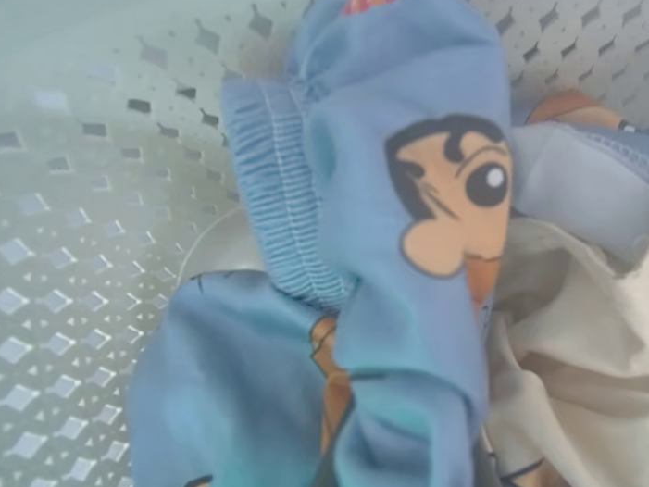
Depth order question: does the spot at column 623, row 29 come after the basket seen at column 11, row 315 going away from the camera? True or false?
false
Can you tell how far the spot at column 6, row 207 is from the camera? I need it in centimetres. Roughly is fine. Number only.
12
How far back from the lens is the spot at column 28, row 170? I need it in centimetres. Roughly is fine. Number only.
12
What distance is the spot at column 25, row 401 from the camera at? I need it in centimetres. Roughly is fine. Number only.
13
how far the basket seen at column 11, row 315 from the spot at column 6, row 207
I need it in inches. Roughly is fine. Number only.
1
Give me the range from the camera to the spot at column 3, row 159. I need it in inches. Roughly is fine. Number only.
5
